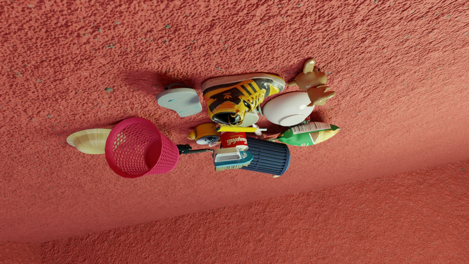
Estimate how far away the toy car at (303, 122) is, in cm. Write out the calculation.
Edges: (289, 127), (310, 116)
Real span parallel to the image plane: about 8.4 cm
Apparent span = sqrt((310 - 289)^2 + (127 - 116)^2) = 24 px
Focal length: about 340 px
Distance = focal length * real span / apparent span = 340 * 8.4 / 24 = 119.0 cm
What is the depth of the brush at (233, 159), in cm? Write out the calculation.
Edges: (213, 160), (253, 156)
Real span parallel to the image plane: about 13.1 cm
Apparent span = sqrt((253 - 213)^2 + (160 - 156)^2) = 40 px
Distance = focal length * real span / apparent span = 340 * 13.1 / 40 = 111.3 cm
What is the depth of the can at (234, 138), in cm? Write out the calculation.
Edges: (217, 128), (248, 148)
Real span parallel to the image plane: about 12.5 cm
Apparent span = sqrt((248 - 217)^2 + (148 - 128)^2) = 37 px
Distance = focal length * real span / apparent span = 340 * 12.5 / 37 = 114.9 cm
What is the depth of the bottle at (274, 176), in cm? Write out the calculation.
Edges: (269, 137), (278, 176)
Real span parallel to the image plane: about 16.9 cm
Apparent span = sqrt((278 - 269)^2 + (176 - 137)^2) = 40 px
Distance = focal length * real span / apparent span = 340 * 16.9 / 40 = 143.6 cm
